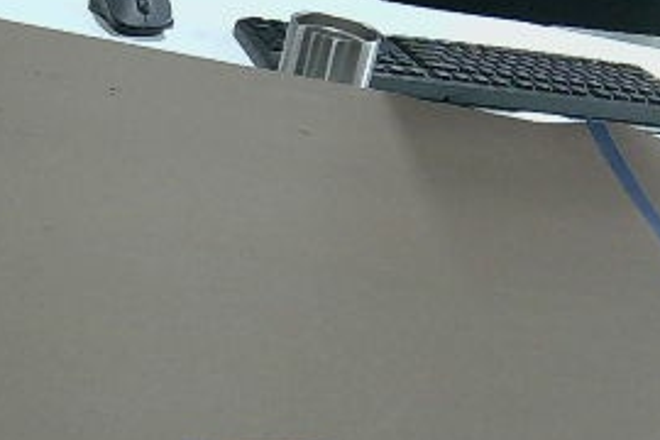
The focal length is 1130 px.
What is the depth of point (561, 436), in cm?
37.0
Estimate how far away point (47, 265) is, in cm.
40.9
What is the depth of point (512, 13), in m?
0.727
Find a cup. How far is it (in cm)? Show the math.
Location: (323, 47)
Edge pixels: (284, 40), (375, 57)
Span in pixels = sqrt((375 - 284)^2 + (57 - 40)^2) = 93 px
Physical span ≈ 5.7 cm
Distance = focal length * physical span / span in pixels = 1130 * 5.7 / 93 = 69.3 cm
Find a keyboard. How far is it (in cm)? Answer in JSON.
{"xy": [438, 72], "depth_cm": 100.5}
